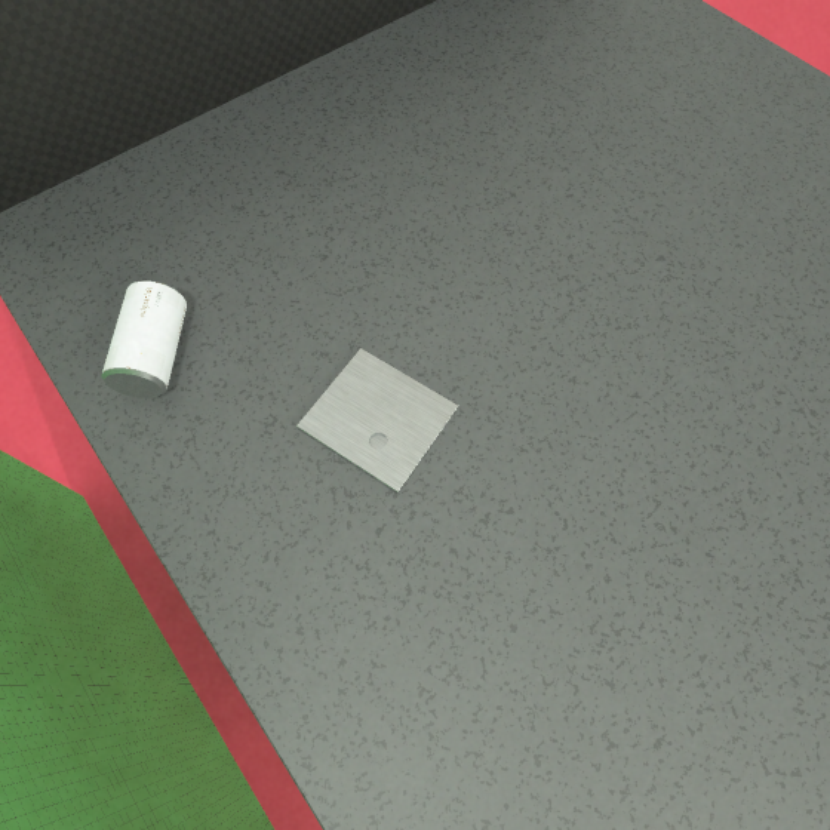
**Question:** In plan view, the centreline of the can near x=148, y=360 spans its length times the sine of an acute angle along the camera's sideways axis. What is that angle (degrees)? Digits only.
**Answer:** 2

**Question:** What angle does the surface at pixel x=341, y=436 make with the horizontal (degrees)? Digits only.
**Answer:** 0

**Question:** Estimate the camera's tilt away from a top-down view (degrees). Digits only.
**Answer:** 25

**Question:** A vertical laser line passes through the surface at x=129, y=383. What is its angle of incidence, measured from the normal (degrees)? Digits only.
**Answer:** 90

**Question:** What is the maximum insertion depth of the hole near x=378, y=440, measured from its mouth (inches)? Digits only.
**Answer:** 0.3

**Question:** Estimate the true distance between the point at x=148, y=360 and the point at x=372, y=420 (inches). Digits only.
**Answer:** 9.8

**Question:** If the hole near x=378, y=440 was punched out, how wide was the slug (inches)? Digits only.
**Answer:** 0.8

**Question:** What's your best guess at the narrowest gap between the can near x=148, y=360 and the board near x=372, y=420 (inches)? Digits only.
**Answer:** 5.9

